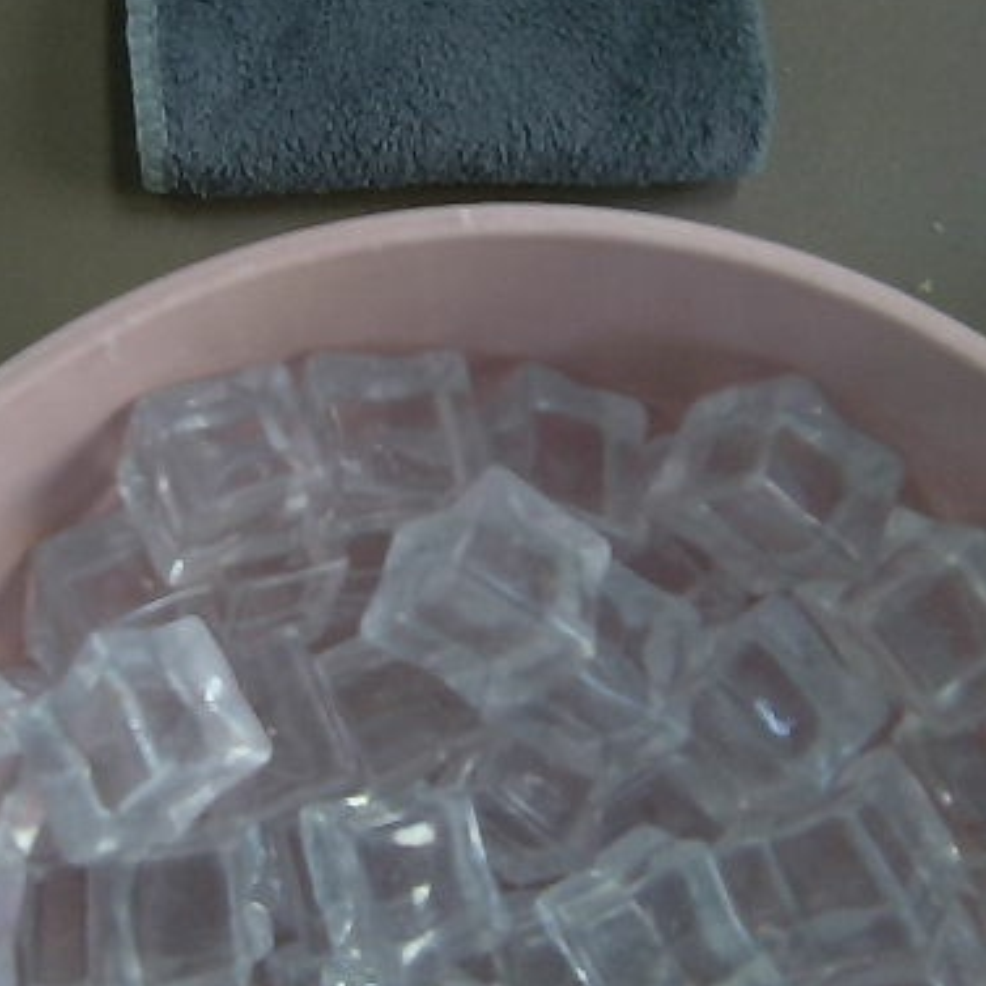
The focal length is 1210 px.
Moving the grey cloth seen at <380, 1> horizontally to reach the ice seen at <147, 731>: right or left? Answer: Left
To place the grey cloth seen at <380, 1> at the pink bowl seen at <652, 307>, which direction across the image would it travel, left or right? Answer: Right
Would a 0.06 m gap between the fingers be too small for the ice? (Y/N) Answer: N
Does the grey cloth seen at <380, 1> have to move farther from or closer to the camera to get to the pink bowl seen at <652, 307>? Answer: Closer
To bring the pink bowl seen at <652, 307> over to the grey cloth seen at <380, 1>, does the robot need to move it down or up in the image? Answer: Up
